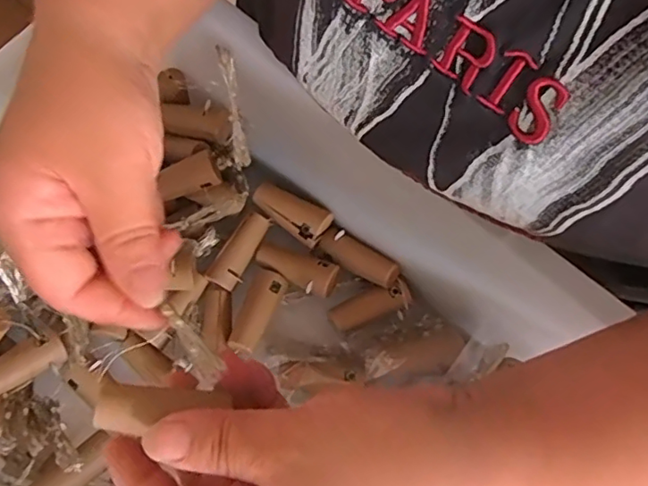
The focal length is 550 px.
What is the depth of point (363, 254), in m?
0.33
